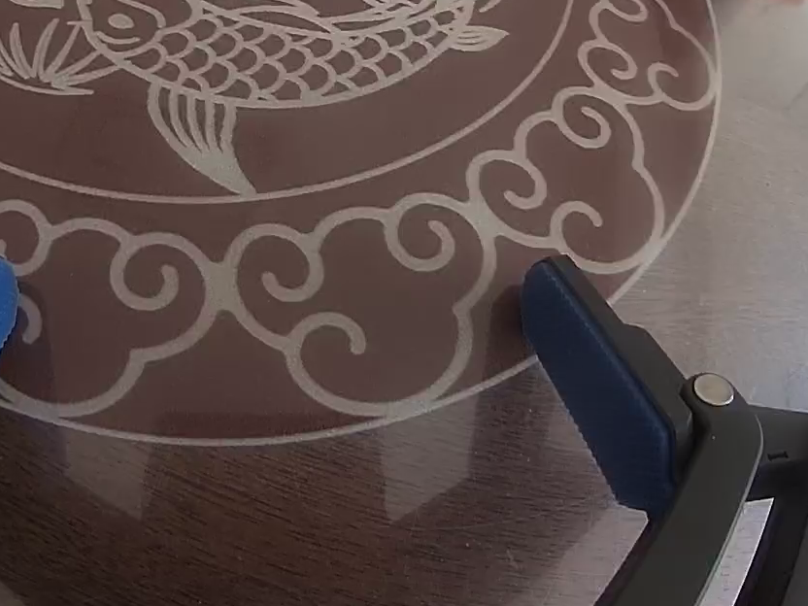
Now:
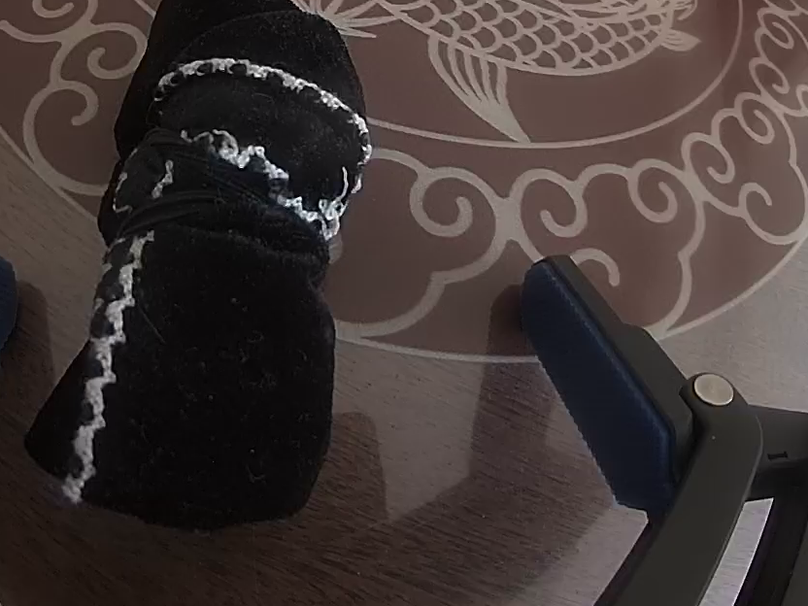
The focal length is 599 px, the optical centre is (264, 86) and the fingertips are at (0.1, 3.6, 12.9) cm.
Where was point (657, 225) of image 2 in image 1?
[424, 275]
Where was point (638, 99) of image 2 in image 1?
[411, 120]
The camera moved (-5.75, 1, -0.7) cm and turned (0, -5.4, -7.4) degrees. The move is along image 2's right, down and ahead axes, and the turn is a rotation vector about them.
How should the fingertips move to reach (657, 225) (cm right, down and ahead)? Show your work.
In image 1: (424, 275)
Lens distortion: too large to triangulate
Estimated depth ≈ 12.1 cm
Right of the camera ≈ 9.6 cm
Down from the camera ≈ 3.4 cm
Offset = (right, down, depth) − fingertips = (9.6, 3.4, 12.1) − (0.1, 3.6, 12.9) = (9.5, -0.2, -0.8) cm
Between the fingers? no
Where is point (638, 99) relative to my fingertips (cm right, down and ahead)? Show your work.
In image 1: (411, 120)
Lens distortion: too large to triangulate
Estimated depth ≈ 14.3 cm
Right of the camera ≈ 10.4 cm
Down from the camera ≈ 0.4 cm
Offset = (right, down, depth) − fingertips = (10.4, 0.4, 14.3) − (0.1, 3.6, 12.9) = (10.3, -3.2, 1.4) cm
Between the fingers? no
